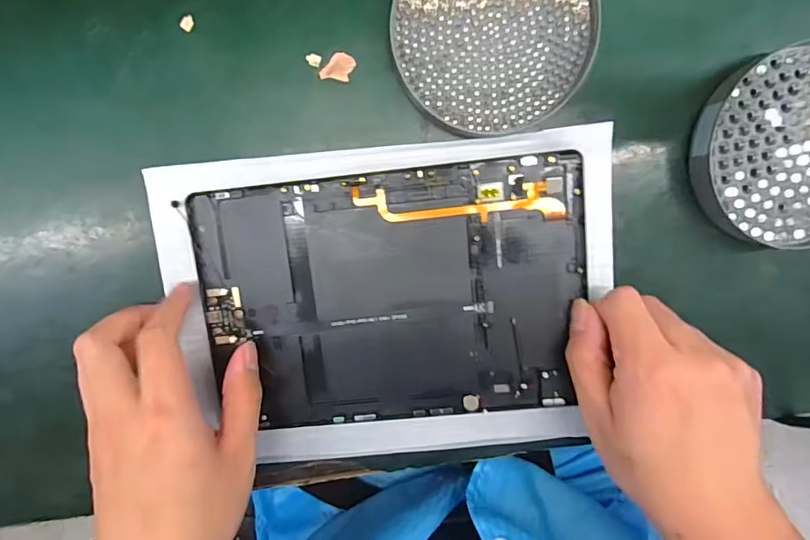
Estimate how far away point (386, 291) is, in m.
0.31
